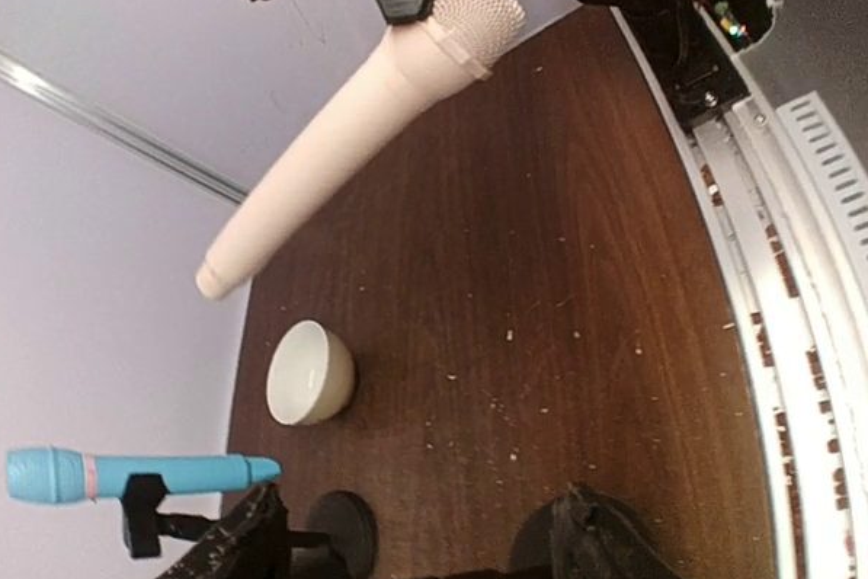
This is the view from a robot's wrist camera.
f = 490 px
> Which of the light blue microphone @ 45,474 or the cream microphone @ 423,60 would a wiper moving downward from the image's top border reach sooner?
A) the light blue microphone B) the cream microphone
B) the cream microphone
> If a box is put right beside the light blue microphone @ 45,474 on its left-hand side in the picture, is it horizontally closer to the cream microphone @ 423,60 than the light blue microphone @ 45,474 is?
A) yes B) no
B) no
> Holding the gripper still, which way must the light blue microphone @ 45,474 be shifted, left or right as the camera sees it, to end up at the gripper?
A) left B) right
B) right
> Viewing this photo on a small screen that starts at the top and scrolls down, which of the light blue microphone @ 45,474 or the cream microphone @ 423,60 comes into view first?
A) the cream microphone B) the light blue microphone
A) the cream microphone
